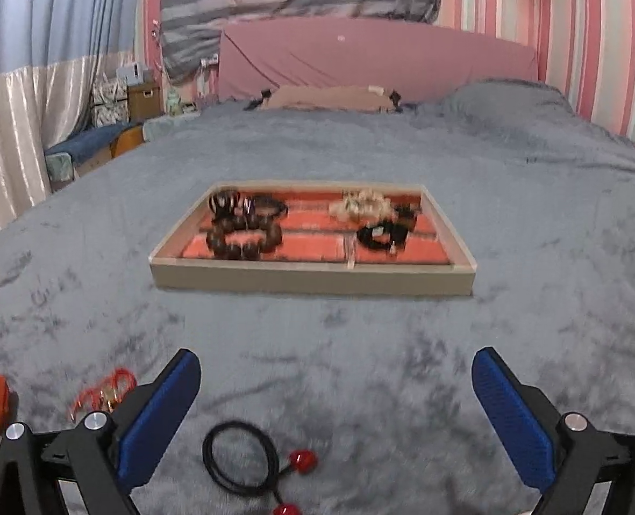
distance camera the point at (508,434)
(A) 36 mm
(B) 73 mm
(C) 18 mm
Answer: B
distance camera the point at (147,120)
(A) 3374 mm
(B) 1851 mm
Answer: B
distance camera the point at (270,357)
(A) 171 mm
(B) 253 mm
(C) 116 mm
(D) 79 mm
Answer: B
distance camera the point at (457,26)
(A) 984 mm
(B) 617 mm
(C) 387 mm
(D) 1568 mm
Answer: D
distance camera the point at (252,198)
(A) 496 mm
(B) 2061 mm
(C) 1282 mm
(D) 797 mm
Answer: A
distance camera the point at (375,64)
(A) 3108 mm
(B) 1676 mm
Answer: B
